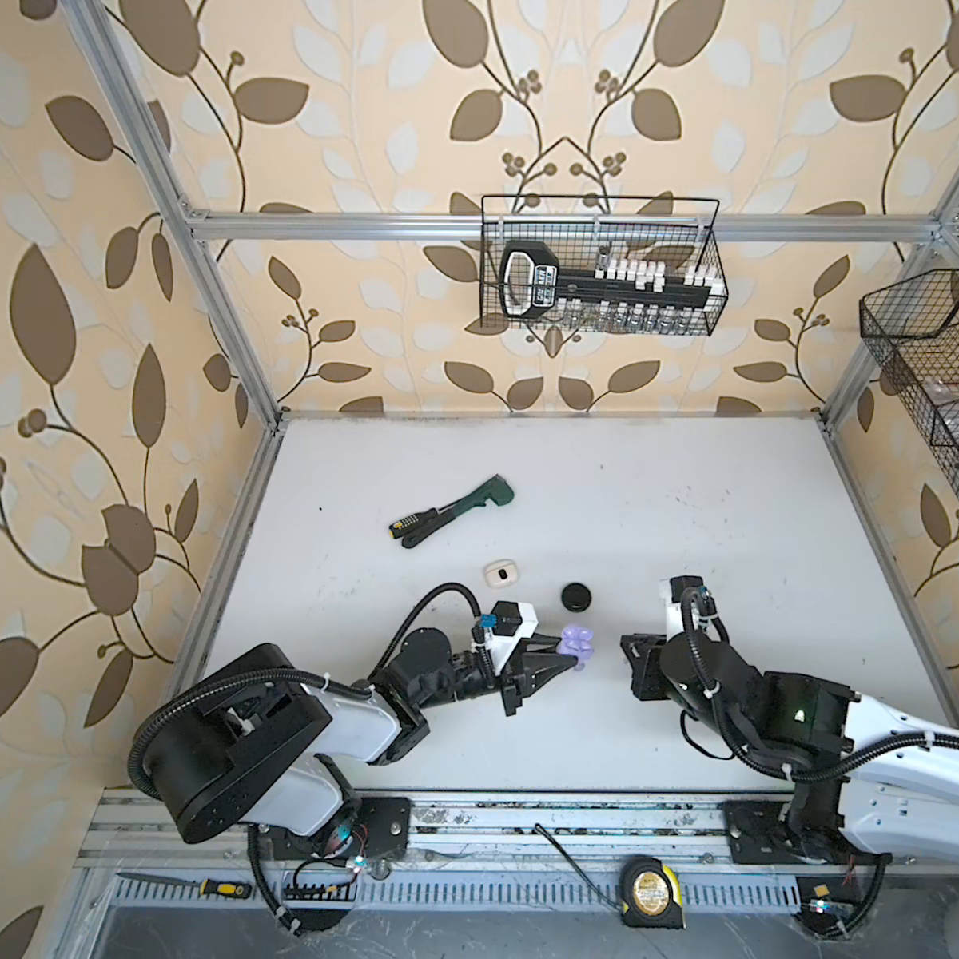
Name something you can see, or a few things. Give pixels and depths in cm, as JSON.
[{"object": "black round charging case", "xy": [575, 598], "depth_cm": 95.0}, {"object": "cream earbud charging case", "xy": [503, 572], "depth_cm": 96.5}, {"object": "yellow black tape measure", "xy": [651, 893], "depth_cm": 68.1}, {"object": "black socket set holder", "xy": [533, 285], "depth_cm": 85.6}, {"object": "black wire basket with tools", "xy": [606, 264], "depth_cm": 82.3}, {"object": "green black rivet tool", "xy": [496, 490], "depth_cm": 109.0}]
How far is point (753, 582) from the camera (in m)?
0.984
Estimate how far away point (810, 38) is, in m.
0.755
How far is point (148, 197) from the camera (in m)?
0.884
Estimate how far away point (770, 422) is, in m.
1.210
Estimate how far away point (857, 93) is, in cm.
80.1
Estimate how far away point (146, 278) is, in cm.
88.9
